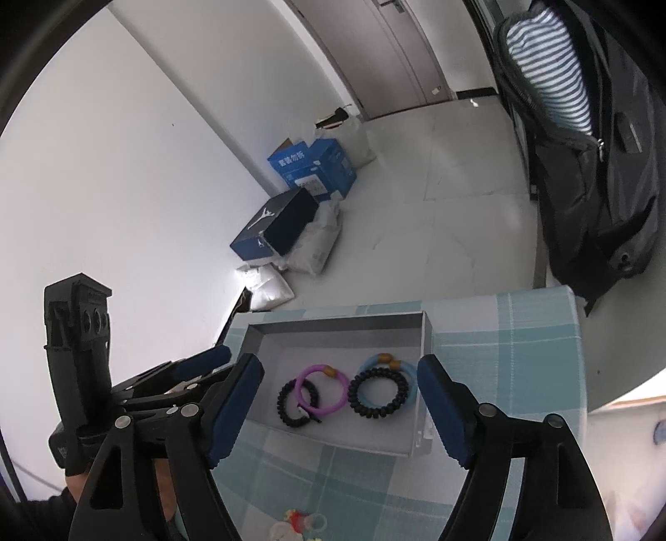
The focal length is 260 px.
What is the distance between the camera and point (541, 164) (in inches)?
8.41

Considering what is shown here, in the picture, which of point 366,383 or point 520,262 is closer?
point 366,383

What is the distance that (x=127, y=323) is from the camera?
2.282 feet

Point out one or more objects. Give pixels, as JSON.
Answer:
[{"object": "blue ring", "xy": [414, 376]}]

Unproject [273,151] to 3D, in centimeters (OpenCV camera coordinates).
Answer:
(-37.3, -76.4, 124.4)

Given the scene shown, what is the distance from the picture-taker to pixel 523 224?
2.218 feet

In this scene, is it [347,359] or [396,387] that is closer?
[396,387]

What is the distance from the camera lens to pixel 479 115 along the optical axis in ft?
3.958

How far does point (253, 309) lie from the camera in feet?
3.440

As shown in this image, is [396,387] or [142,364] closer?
[396,387]

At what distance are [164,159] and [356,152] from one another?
1.013 metres

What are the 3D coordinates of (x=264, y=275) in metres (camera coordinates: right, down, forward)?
(-0.317, -0.055, 1.033)

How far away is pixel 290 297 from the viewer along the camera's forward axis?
3.331ft

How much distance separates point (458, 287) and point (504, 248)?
0.682 feet

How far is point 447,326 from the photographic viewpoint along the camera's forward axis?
0.214 metres

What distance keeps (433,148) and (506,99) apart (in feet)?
2.525

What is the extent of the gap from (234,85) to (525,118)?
1.352 metres

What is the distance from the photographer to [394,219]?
1.005 meters
